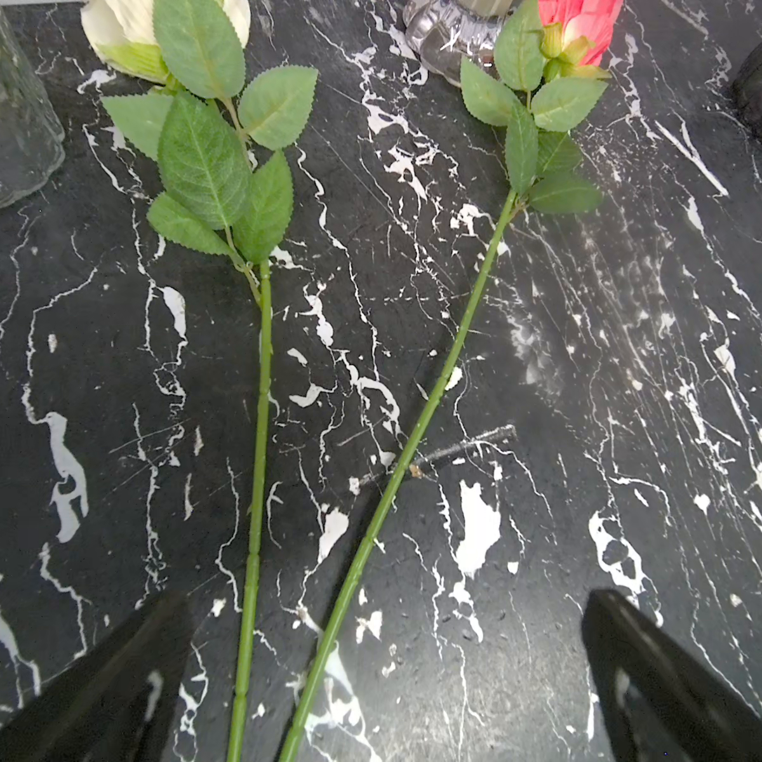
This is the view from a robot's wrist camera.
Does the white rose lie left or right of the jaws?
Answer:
Left
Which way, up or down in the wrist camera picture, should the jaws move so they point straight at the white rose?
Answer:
Up
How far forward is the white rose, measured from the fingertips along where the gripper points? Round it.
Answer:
8 inches
